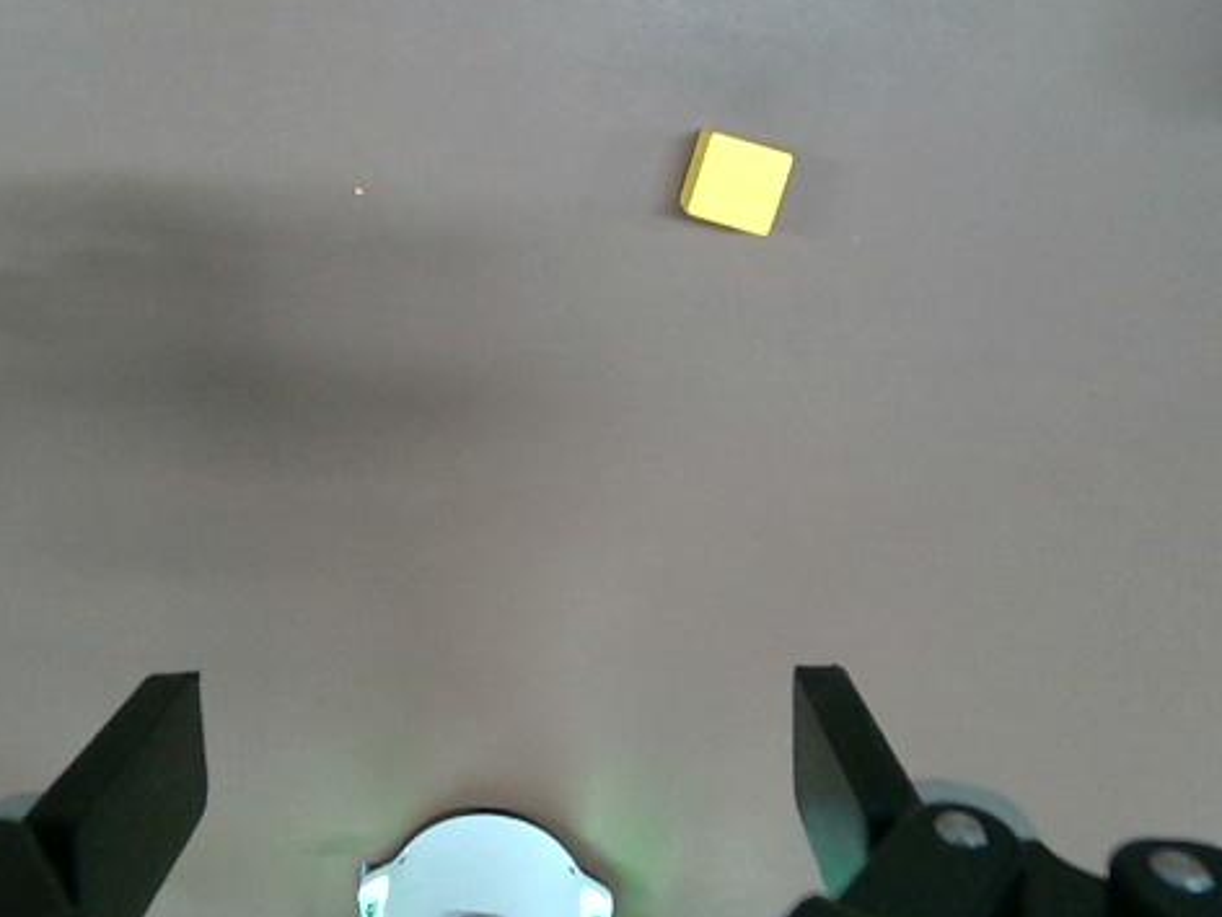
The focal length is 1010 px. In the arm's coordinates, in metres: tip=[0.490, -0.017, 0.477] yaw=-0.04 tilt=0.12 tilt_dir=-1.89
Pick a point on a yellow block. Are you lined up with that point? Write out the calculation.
Yellow block: pixel (736, 185)
Spot straight below the gripper: (564, 245)
Offset right in the image ≈ 0.100 m
Offset up in the image ≈ 0.041 m
Image right, in the arm's axes = (cos(yaw), sin(yaw)) = (cos(-0.04), sin(-0.04)) = (0.999, -0.040)
Image up, in the arm's axes = (-sin(yaw), cos(yaw)) = (0.040, 0.999)
Move = offset right * image right + offset up * image up = 0.100 * (0.999, -0.040) + 0.041 * (0.040, 0.999) = (0.102, 0.037) m
New position = tip + move = (0.490, -0.017) + (0.102, 0.037) = (0.592, 0.020) m
Length of the move = sqrt(0.102^2 + 0.037^2) = 0.109 m
Lined up (within 0.02 m)? 0.109 >= 0.02, so no
